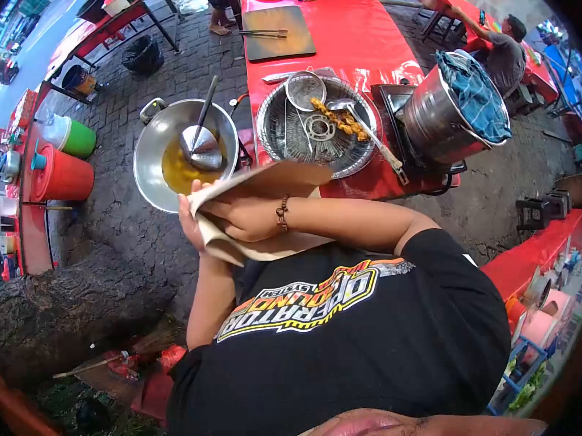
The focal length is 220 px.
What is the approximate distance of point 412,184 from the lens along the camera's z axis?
0.677 m

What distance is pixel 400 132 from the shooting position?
0.614 meters

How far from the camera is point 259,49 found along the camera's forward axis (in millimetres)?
696

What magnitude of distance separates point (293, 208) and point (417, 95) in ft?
1.566

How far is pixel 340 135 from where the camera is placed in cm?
66.6

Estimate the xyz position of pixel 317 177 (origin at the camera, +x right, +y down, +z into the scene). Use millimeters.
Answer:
(56, -85, 469)

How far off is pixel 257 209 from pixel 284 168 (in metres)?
0.122

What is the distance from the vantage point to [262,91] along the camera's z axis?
0.716 meters

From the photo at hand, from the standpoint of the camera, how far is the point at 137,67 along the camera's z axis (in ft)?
4.117

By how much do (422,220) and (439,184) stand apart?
0.479 metres

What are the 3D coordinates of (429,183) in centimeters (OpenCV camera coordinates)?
(48.8, -12.0, 67.1)

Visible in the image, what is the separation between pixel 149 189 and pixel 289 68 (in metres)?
0.718

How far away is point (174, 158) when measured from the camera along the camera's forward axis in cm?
82.4

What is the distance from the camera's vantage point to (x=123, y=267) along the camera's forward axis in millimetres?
1301

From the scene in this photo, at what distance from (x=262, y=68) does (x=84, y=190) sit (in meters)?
1.960

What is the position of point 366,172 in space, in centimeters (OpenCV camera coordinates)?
(25.1, -14.8, 69.9)

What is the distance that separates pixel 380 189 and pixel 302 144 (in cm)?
29.4

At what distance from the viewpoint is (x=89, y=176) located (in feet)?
4.678
